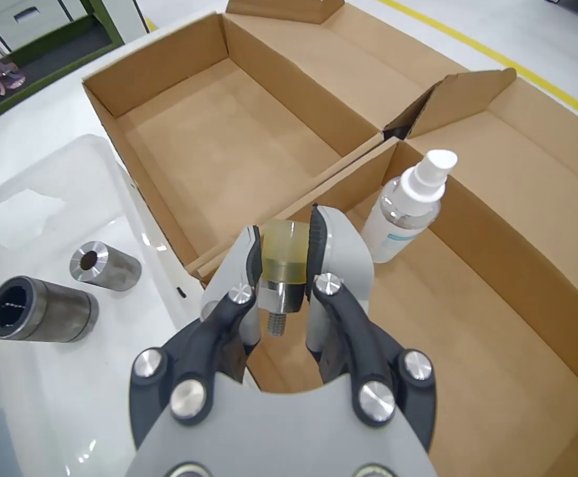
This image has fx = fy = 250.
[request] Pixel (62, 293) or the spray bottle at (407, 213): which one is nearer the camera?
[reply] spray bottle at (407, 213)
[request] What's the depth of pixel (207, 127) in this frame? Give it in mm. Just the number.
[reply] 337
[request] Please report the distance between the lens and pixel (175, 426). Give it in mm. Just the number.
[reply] 55
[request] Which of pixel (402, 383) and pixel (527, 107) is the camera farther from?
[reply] pixel (527, 107)
